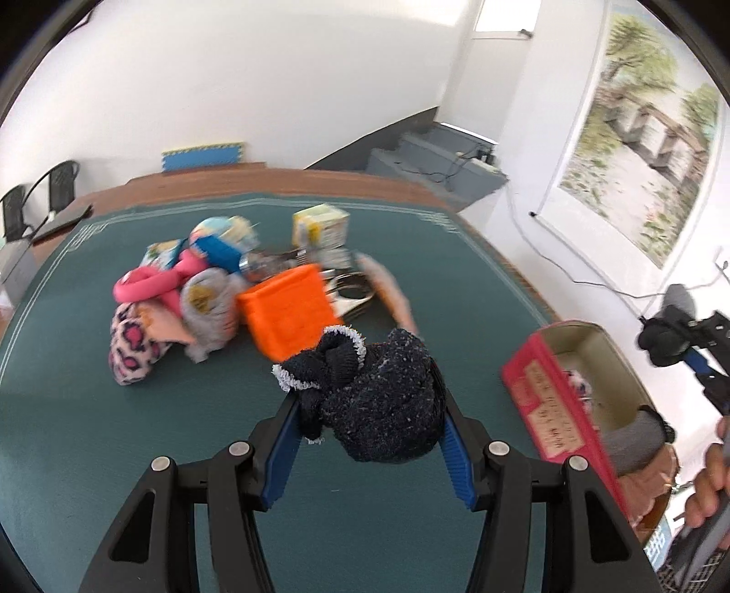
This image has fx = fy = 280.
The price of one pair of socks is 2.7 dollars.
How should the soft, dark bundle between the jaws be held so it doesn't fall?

with a gentle, steady squeeze

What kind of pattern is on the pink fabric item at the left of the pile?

dark animal-print spots

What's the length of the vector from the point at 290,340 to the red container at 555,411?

Approximately 21.9 cm.

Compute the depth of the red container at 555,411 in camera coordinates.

Approximately 19.1 cm.

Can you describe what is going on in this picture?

A gripper holds a dark, fuzzy bundle above a green table with a pile of mixed items on it, while a box and part of another gripper are visible on the right.

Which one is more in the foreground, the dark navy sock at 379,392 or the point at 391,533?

The dark navy sock at 379,392.

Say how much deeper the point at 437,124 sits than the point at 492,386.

Approximately 148.8 cm.

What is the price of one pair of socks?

One pair of socks costs 2.7 dollars.

